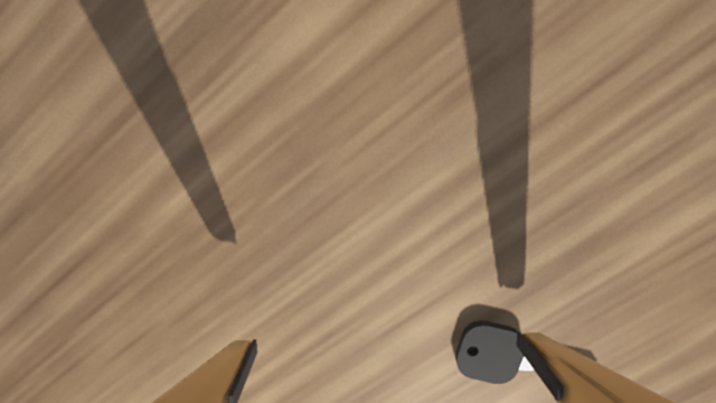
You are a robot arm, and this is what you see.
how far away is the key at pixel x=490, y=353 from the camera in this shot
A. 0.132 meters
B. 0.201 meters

A. 0.132 meters

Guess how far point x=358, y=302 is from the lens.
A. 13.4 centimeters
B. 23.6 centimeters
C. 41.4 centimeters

A. 13.4 centimeters

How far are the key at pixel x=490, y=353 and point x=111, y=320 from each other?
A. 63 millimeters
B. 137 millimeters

B. 137 millimeters

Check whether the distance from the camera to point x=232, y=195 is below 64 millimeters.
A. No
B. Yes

A. No

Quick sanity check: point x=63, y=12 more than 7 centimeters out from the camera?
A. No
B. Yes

B. Yes

